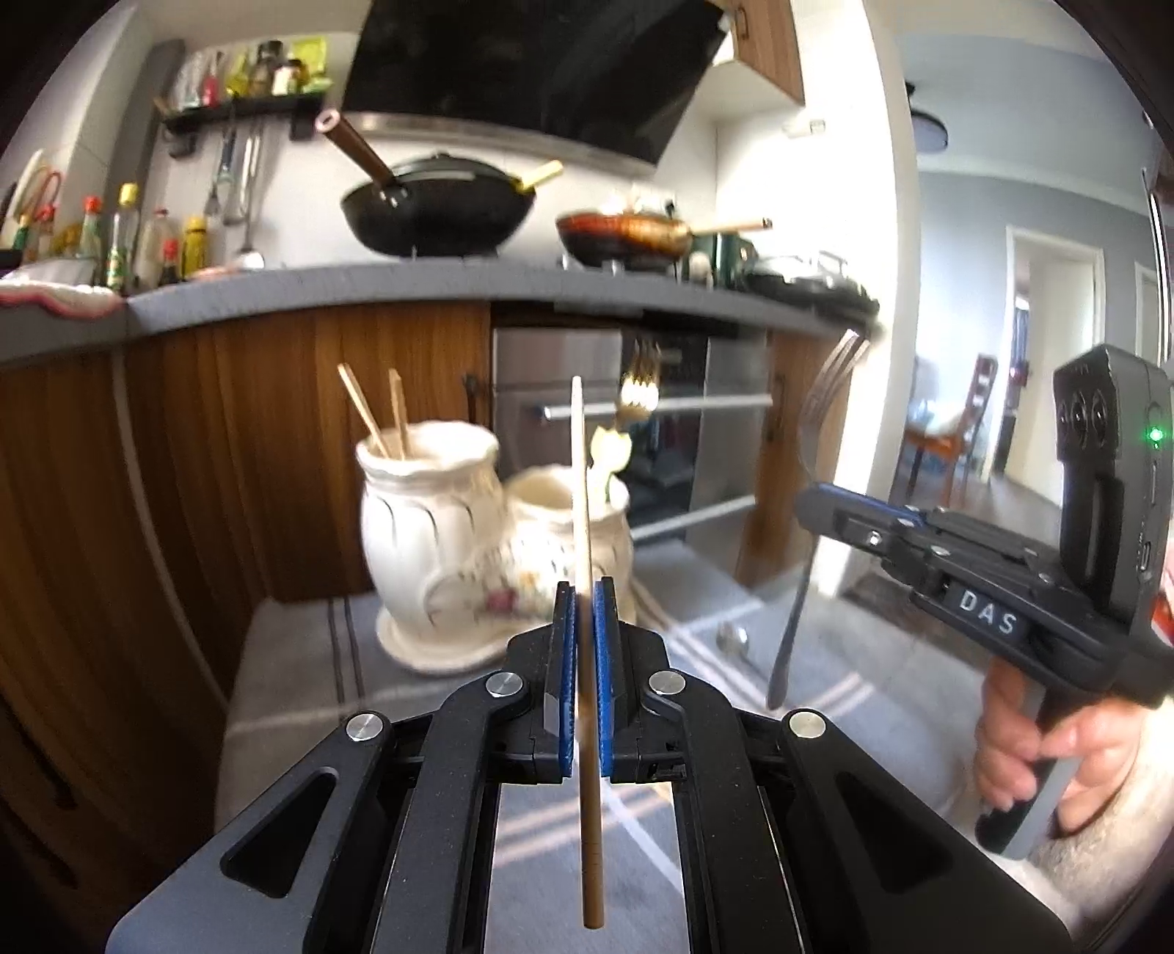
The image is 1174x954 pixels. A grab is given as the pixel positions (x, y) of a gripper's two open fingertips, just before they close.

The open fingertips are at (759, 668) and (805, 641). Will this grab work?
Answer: No

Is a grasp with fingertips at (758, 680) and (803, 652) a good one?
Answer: No

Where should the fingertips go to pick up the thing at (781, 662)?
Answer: [[765, 647], [801, 659]]

